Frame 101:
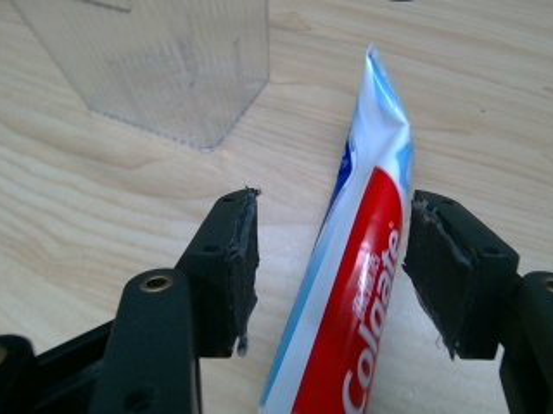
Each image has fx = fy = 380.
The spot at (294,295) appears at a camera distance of 0.177m.
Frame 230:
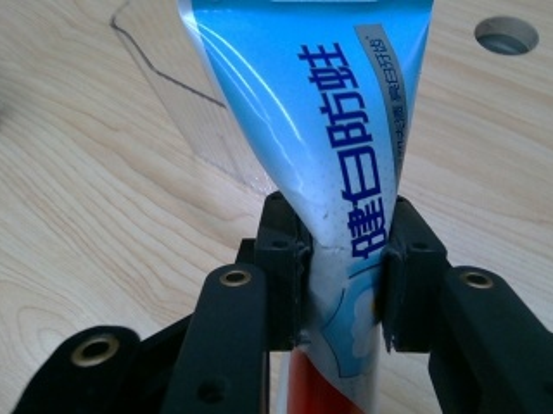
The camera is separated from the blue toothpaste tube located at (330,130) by 0.075m.
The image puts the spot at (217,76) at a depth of 0.077m.
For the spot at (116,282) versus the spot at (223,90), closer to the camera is the spot at (223,90).
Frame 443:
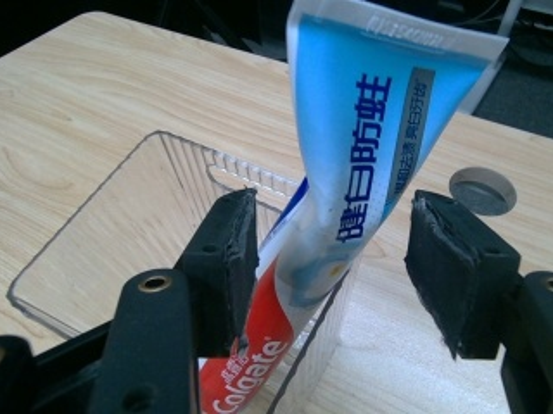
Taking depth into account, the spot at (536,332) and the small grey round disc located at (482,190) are 0.261m apart.
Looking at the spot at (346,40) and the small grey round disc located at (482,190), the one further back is the small grey round disc located at (482,190).
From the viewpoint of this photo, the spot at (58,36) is 0.496m away.
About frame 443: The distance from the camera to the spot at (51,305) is 0.156m.
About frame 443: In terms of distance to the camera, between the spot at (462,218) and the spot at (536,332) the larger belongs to the spot at (462,218).
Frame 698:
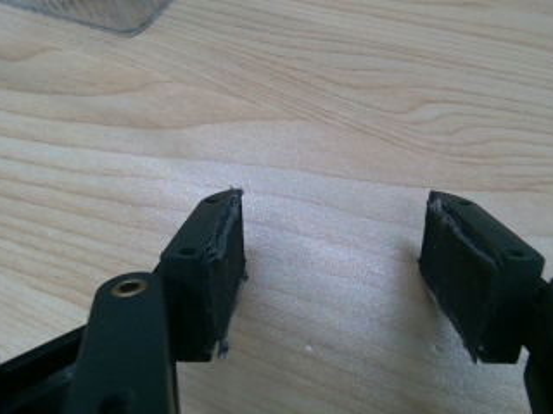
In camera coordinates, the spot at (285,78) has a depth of 0.146m.
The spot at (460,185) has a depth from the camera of 0.118m.
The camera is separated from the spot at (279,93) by 0.142m.
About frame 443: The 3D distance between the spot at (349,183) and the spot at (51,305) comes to 0.134m.
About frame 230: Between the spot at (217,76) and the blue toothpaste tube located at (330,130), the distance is 0.025m.
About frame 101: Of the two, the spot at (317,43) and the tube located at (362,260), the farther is the spot at (317,43).
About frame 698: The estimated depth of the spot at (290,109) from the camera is 0.138m.
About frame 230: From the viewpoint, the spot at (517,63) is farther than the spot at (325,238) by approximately 0.200m.
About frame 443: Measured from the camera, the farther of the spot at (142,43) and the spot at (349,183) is the spot at (142,43).
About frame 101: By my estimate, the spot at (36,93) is 0.266m from the camera.
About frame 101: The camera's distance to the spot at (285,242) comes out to 0.191m.
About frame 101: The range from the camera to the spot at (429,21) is 0.287m.
